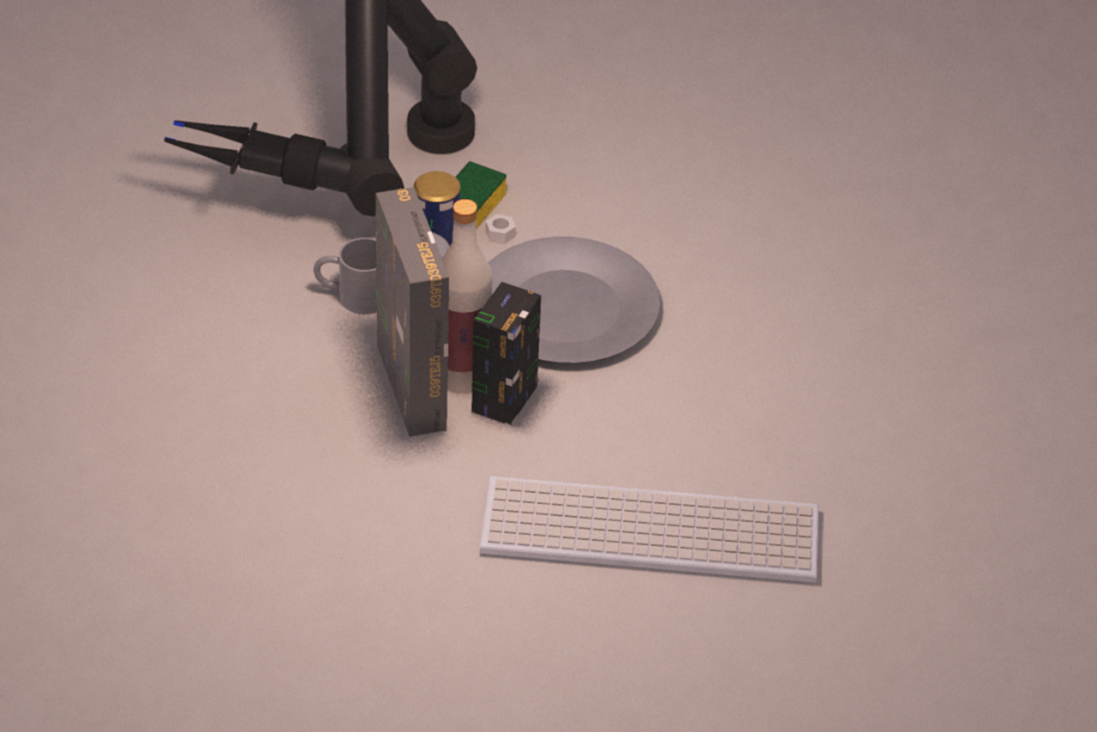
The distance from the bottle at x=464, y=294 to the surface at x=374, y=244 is twenty-eight centimetres.
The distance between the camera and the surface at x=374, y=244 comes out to four hundred five centimetres.
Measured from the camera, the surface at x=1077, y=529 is three hundred eighty centimetres away.
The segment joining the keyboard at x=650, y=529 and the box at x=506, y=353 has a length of thirty centimetres.
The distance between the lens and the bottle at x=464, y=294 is three hundred eighty-two centimetres.
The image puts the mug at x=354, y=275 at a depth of four hundred centimetres.
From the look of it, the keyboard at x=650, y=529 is three hundred seventy-five centimetres from the camera.
